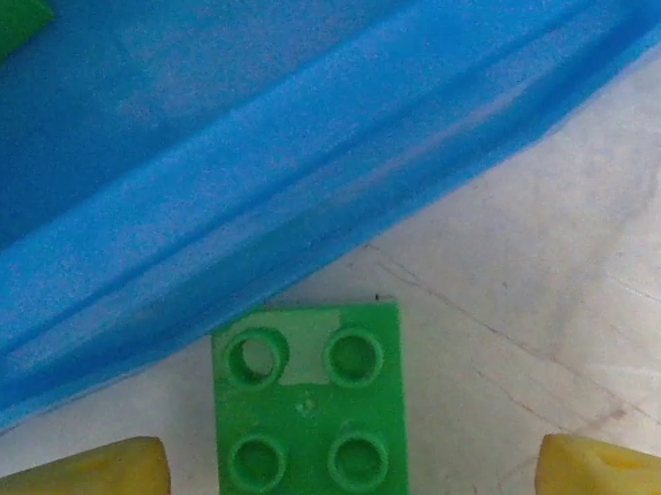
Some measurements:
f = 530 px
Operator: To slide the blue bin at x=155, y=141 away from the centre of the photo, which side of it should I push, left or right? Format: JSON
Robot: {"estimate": "right"}
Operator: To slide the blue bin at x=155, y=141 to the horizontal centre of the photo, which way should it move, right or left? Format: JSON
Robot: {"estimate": "right"}
